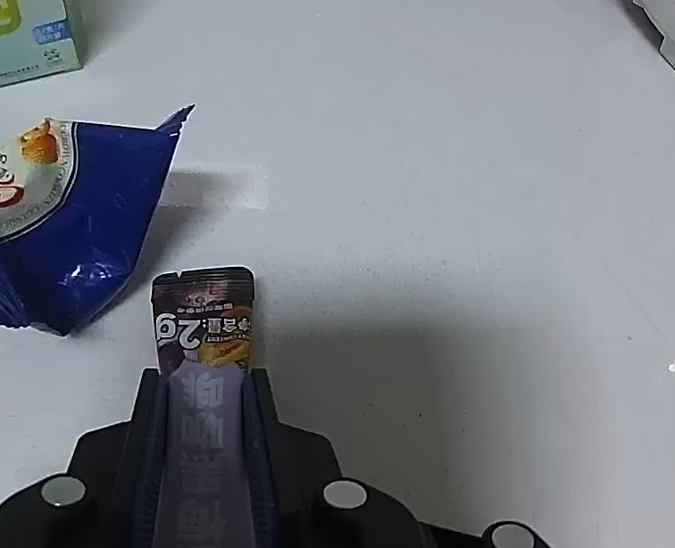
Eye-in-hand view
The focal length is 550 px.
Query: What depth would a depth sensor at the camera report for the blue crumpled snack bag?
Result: 124 millimetres.
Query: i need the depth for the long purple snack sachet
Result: 133 millimetres.
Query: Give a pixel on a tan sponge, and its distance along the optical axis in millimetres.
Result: No tan sponge in this image.
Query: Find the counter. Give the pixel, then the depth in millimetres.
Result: (x=464, y=119), 216 millimetres
